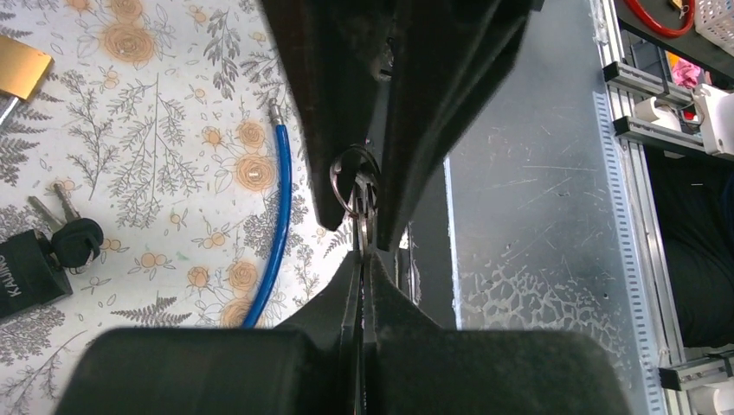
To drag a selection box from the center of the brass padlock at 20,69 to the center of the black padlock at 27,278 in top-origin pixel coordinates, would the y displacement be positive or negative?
positive
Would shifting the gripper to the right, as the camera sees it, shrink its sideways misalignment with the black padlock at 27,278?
no
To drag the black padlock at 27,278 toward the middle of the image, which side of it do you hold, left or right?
right
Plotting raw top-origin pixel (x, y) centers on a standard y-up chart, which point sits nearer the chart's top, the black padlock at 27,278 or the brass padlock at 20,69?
the black padlock
